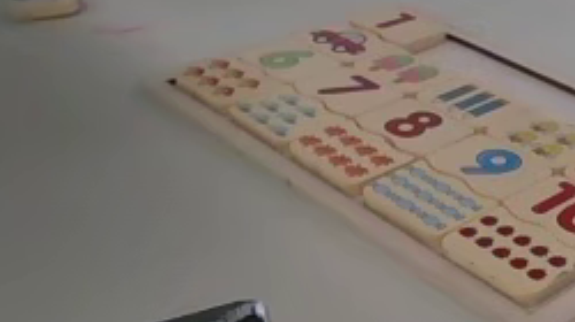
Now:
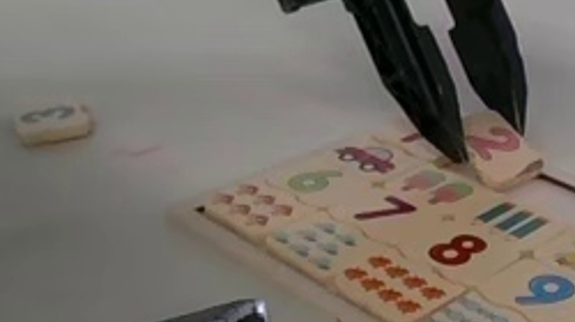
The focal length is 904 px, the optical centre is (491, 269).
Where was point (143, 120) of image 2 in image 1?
[130, 2]
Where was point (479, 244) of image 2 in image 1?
[435, 120]
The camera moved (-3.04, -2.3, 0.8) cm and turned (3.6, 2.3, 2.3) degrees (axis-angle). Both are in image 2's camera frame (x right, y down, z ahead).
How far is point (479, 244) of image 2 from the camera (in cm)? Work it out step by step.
Match in image 1: (435, 120)
Lens distortion: small
With the camera's turn undone = (435, 120) rotated by (-3.6, -2.3, -2.3) degrees = (394, 180)
Shift in x = 394 - 479 = -85 px
Pixels from centre = 394 - 491 = -97 px
Depth = (focal length × move right - pixels from centre × move ahead) / shift = (904 × (-3.04) - (-97) × 0.8) / (-85) = (-2748.16 - (-77.6)) / (-85) = -2670.56 / (-85) = 31.4 cm
